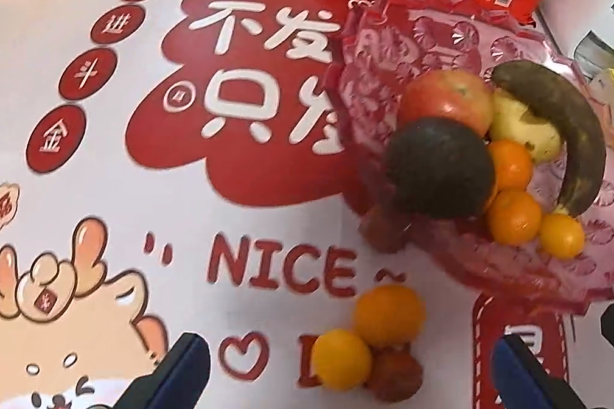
the small dark red fruit near column 397, row 375 breadth ... 0.031 m
depth to the dark avocado near column 437, row 174 ... 0.183 m
the dark avocado near column 437, row 174 distance from the brown banana near column 574, row 141 ... 0.138 m
measured distance the red apple near column 446, row 101 to the small dark red fruit near column 397, row 375 ... 0.175 m
